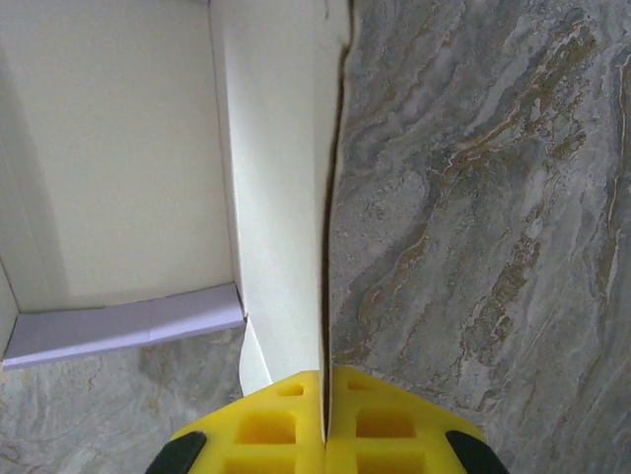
the surface at (24, 67) depth (cm) ... 20.3
the surface at (168, 413) z distance from camera (cm) ... 31.2
lens-to-surface at (445, 67) distance (cm) ... 26.9
depth to the surface at (405, 178) (cm) ... 28.7
measured distance the surface at (24, 67) to the surface at (561, 375) (cm) ... 47.6
line length the surface at (495, 132) to the surface at (168, 413) (cm) ... 34.0
depth to the surface at (42, 445) (cm) ... 30.4
distance from camera to the surface at (495, 132) (cm) ... 28.7
